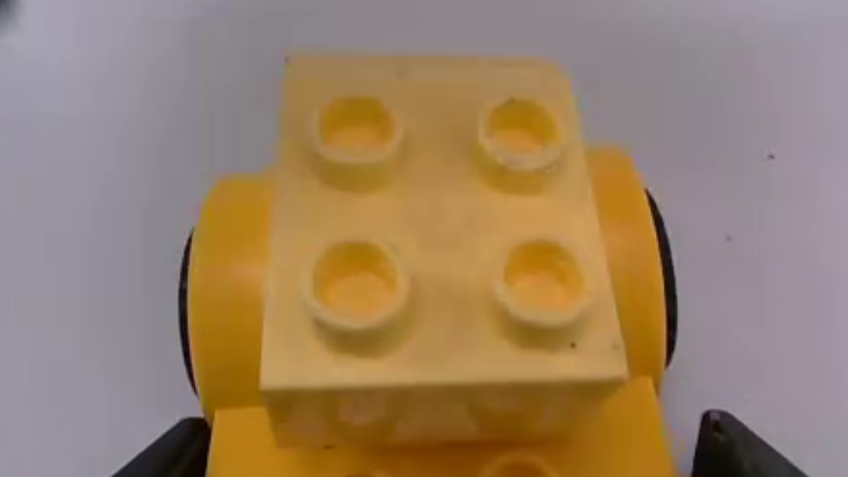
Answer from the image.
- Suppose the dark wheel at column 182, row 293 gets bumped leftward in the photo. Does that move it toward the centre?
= no
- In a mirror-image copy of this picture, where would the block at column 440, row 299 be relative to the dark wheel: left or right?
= left
